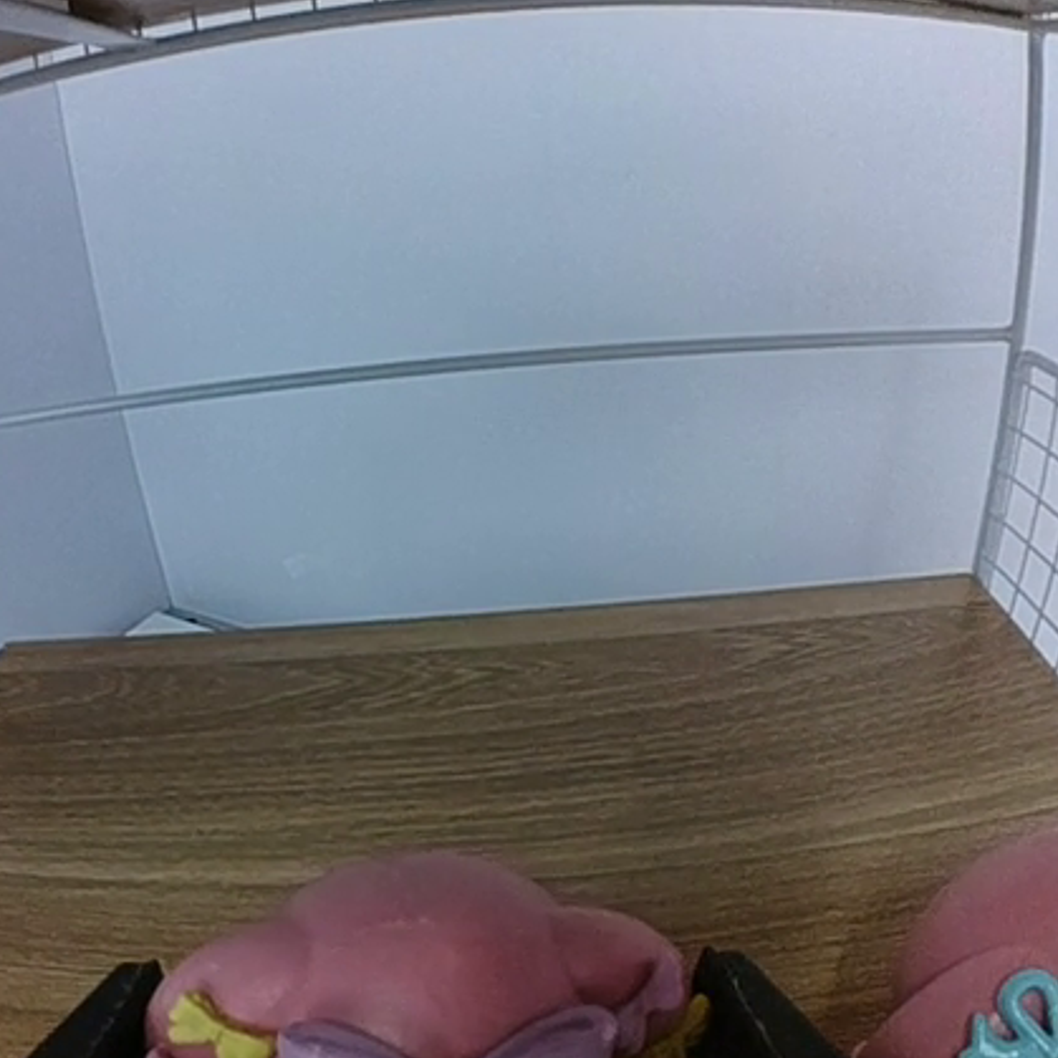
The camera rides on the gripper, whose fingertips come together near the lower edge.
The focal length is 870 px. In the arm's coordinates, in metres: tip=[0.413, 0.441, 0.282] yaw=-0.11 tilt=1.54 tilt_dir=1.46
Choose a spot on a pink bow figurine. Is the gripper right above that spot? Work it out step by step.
Pink bow figurine: at (430, 983)
Where the gripper would land: (428, 1009)
Error right in the image ~ 0.003 m
Error up in the image ~ -0.012 m (as if seen from straight overhead; perspective puts the point's pixel above the landing spot)
Image right, in the arm's axes = (cos(yaw), sin(yaw)) = (cos(-0.11), sin(-0.11)) = (0.994, -0.110)
Image up, in the arm's axes = (-sin(yaw), cos(yaw)) = (0.110, 0.994)
Move = error right * image right + error up * image up = 0.003 * (0.994, -0.110) + (-0.012) * (0.110, 0.994) = (0.002, -0.012) m
Target = tip + move = (0.413, 0.441) + (0.002, -0.012) = (0.415, 0.429) m
Distance to move = sqrt(0.002**2 + (-0.012)**2) = 0.012 m
Lined up (within 0.02 m)? 0.012 < 0.02, so yes
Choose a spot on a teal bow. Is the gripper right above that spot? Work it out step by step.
Teal bow: at (1023, 1049)
Where the gripper would land: (428, 1009)
Error right in the image ~ 0.056 m
Error up in the image ~ -0.028 m
Image right, in the arm's axes = (cos(yaw), sin(yaw)) = (cos(-0.11), sin(-0.11)) = (0.994, -0.110)
Image up, in the arm's axes = (-sin(yaw), cos(yaw)) = (0.110, 0.994)
Move = error right * image right + error up * image up = 0.056 * (0.994, -0.110) + (-0.028) * (0.110, 0.994) = (0.053, -0.034) m
Target = tip + move = (0.413, 0.441) + (0.053, -0.034) = (0.466, 0.407) m
Distance to move = sqrt(0.053**2 + (-0.034)**2) = 0.063 m
Lined up (within 0.02 m)? 0.063 >= 0.02, so no
